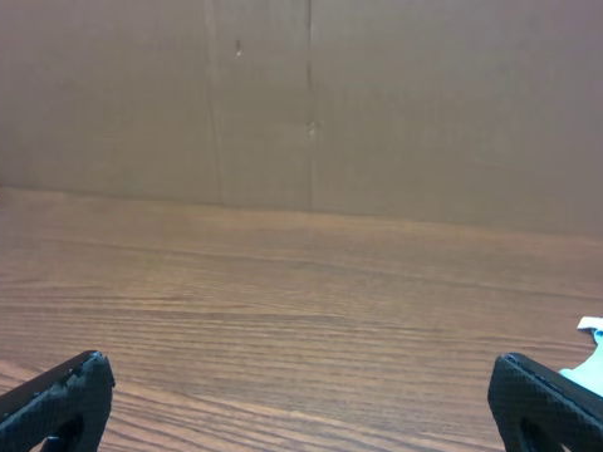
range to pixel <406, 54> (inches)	20.5
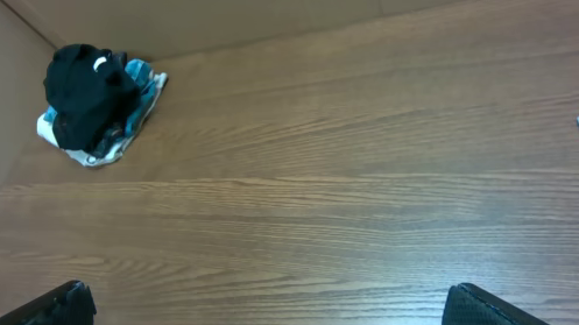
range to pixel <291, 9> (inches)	31.2
